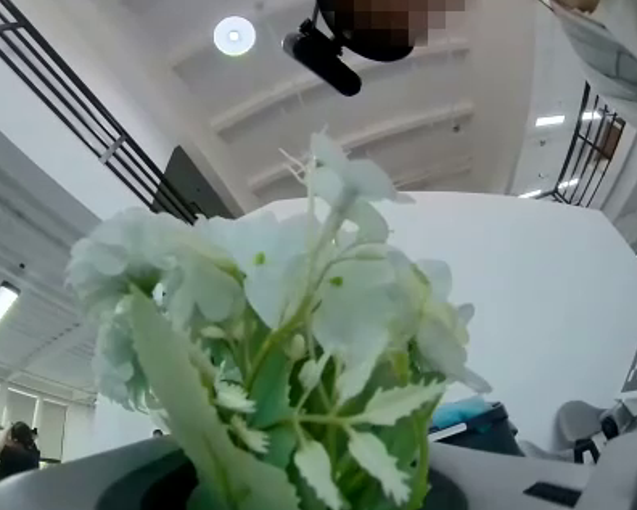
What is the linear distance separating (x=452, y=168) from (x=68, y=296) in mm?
8320

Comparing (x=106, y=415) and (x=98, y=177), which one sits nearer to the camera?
(x=106, y=415)

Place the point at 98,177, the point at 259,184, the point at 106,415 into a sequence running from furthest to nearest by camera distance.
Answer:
the point at 259,184, the point at 98,177, the point at 106,415

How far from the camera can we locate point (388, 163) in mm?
6023

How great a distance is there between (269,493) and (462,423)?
84.6 cm

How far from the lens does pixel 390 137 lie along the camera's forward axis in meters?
5.48

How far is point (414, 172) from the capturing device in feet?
20.89

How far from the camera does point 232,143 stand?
4959 millimetres

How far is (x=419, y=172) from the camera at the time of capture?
251.67 inches

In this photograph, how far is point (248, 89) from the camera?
4306mm

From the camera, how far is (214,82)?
3.99m

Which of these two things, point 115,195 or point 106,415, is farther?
point 115,195

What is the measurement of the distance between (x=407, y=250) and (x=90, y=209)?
7.834 ft

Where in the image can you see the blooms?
(280, 308)

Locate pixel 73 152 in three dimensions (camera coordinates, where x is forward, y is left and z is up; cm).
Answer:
(107.2, 149.3, 75.7)

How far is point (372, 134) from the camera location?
5334 mm

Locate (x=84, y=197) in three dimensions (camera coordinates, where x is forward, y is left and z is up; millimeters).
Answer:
(1083, 1369, 428)

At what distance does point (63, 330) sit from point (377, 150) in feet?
22.21
